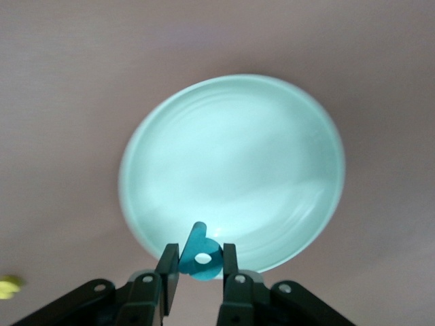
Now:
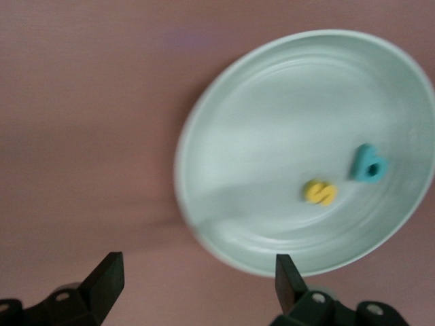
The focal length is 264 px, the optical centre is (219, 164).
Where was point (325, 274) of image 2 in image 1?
[294, 262]
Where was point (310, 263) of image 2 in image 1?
[271, 258]
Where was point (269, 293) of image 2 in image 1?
hidden
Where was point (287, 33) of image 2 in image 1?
[186, 84]
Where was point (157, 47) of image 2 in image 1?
[89, 124]
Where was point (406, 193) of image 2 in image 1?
[331, 182]
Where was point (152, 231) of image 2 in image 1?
[135, 262]
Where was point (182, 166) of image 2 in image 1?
[135, 209]
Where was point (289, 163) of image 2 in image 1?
[225, 182]
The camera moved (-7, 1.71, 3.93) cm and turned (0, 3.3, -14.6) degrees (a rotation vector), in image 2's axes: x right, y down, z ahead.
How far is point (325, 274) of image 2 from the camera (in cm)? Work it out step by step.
Same point in image 1: (294, 262)
Lens distortion: small
Corrected for the turn = (294, 262) rotated by (0, -3.3, 14.6) degrees = (251, 274)
Shift in x = 251 − 325 = -74 px
Pixels from centre = 251 − 219 = 32 px
Depth = (focal length × move right − pixels from centre × move ahead) ÷ shift = (264 × (-7) − 32 × 3.93) ÷ (-74) = (-1848 − 125.76) ÷ (-74) = -1973.76 ÷ (-74) = 26.7 cm
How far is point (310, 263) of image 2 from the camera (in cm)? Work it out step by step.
Same point in image 1: (271, 258)
Lens distortion: small
Corrected for the turn = (271, 258) rotated by (0, -3.3, 14.6) degrees = (230, 265)
Shift in x = 230 − 310 = -80 px
Pixels from centre = 230 − 219 = 11 px
Depth = (focal length × move right − pixels from centre × move ahead) ÷ shift = (264 × (-7) − 11 × 3.93) ÷ (-80) = (-1848 − 43.23) ÷ (-80) = -1891.23 ÷ (-80) = 23.6 cm
